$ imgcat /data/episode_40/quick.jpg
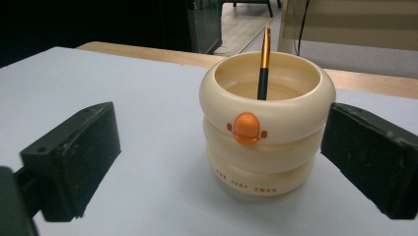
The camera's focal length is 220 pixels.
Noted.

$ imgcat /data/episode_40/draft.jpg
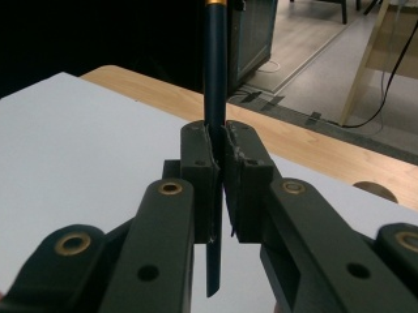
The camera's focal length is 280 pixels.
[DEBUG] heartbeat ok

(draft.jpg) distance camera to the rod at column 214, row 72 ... 3.7 in
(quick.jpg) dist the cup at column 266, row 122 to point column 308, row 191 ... 3.8 in
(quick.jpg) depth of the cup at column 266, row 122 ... 5.2 in
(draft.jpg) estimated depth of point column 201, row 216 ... 3.4 in
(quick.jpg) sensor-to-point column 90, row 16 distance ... 48.4 in
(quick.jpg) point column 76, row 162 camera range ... 2.5 in
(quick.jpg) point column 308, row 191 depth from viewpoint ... 7.3 in
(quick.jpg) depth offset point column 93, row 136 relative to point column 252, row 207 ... -4.1 in
